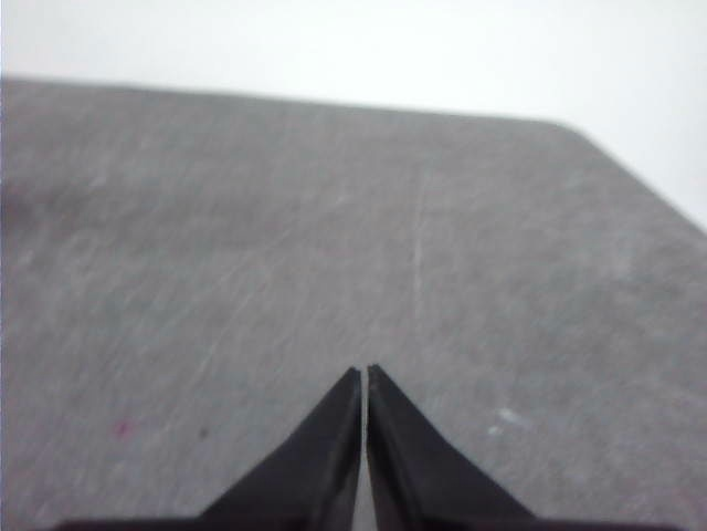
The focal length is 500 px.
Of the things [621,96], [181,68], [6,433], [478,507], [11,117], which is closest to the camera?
[478,507]

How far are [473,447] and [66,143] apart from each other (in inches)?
18.30

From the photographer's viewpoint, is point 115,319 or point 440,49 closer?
point 115,319

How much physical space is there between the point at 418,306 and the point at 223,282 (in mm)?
131

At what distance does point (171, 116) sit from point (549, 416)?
509mm

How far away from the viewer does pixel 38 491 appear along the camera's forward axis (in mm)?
207

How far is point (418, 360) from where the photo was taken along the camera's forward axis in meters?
0.294

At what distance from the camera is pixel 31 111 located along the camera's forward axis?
0.546 metres

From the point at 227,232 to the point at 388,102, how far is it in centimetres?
39.8

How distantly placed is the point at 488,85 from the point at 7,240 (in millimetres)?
593

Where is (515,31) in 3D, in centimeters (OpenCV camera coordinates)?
(19.9, -30.4, 65.8)

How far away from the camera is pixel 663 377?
30.6 cm

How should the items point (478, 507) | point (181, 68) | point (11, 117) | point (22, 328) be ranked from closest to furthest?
point (478, 507)
point (22, 328)
point (11, 117)
point (181, 68)

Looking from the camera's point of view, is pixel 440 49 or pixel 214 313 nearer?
pixel 214 313

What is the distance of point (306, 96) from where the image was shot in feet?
2.248

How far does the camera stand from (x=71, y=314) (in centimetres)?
29.4

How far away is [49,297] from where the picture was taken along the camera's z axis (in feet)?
0.998

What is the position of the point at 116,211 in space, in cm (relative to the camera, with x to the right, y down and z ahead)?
(-19.3, -4.1, 39.4)

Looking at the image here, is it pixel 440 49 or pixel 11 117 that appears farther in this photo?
pixel 440 49

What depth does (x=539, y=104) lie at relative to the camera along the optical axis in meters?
0.716

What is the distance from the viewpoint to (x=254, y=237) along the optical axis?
385mm

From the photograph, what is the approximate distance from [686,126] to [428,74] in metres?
0.402

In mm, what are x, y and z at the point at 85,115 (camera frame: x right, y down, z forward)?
(-304, -163, 551)
